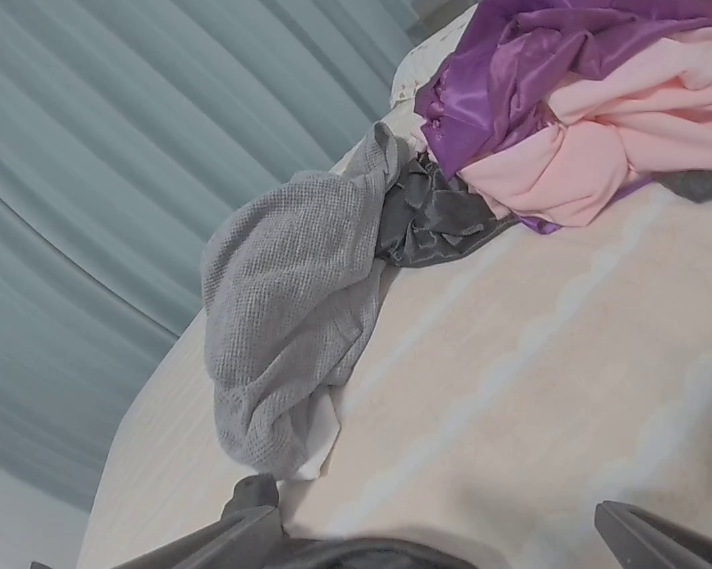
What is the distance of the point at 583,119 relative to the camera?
164mm

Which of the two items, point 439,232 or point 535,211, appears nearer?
point 535,211

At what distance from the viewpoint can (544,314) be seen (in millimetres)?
157

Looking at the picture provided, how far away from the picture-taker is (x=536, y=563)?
85mm

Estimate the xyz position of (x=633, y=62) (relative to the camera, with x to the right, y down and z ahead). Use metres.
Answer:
(0.138, -0.126, 0.134)

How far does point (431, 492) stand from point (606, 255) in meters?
0.147

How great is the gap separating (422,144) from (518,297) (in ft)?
0.556

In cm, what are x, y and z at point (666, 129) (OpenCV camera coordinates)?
(15.4, -8.9, 13.1)

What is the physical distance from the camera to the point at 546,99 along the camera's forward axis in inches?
6.71

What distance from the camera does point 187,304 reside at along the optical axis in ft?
4.729

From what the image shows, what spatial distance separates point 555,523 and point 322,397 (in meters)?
0.172

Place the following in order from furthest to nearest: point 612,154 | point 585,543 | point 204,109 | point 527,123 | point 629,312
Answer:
point 204,109 → point 527,123 → point 612,154 → point 629,312 → point 585,543

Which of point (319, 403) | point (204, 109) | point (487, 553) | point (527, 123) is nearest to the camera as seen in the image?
point (487, 553)

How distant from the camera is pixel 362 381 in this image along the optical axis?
0.234 metres

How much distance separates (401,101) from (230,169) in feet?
2.216

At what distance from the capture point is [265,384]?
21.0 cm

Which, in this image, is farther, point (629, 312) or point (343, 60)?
point (343, 60)

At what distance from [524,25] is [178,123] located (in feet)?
4.356

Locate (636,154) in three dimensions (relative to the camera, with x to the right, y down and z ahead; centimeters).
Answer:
(14.9, -7.9, 15.1)

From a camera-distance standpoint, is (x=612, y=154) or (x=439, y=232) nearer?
(x=612, y=154)

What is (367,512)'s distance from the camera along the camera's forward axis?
155 mm

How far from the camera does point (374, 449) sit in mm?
182
